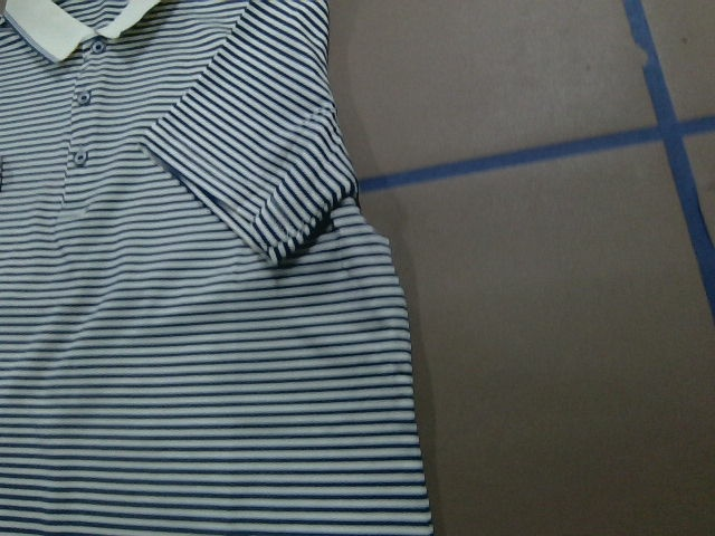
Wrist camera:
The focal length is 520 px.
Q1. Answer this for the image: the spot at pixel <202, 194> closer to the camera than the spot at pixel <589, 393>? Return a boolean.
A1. False

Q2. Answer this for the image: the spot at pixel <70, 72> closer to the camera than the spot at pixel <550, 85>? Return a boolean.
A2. False

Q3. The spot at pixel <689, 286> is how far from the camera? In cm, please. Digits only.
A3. 26.6

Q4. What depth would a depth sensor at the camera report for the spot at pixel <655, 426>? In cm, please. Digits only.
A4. 25.2

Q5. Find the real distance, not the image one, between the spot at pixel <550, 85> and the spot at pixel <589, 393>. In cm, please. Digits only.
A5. 18.4

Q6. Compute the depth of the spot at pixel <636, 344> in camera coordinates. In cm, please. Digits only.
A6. 26.4

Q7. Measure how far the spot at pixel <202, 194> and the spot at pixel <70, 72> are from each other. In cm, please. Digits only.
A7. 18.0

